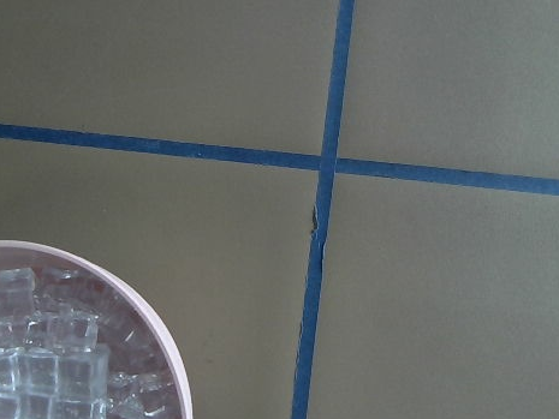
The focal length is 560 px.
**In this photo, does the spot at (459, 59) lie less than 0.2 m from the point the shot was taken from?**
No.

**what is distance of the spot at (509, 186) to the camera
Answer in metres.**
0.364 m.

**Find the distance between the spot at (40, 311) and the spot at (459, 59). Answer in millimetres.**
310 mm.

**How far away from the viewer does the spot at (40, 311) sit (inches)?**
13.0 in.

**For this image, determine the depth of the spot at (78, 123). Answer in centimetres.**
38.8 cm.

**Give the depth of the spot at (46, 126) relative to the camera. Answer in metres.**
0.389 m.

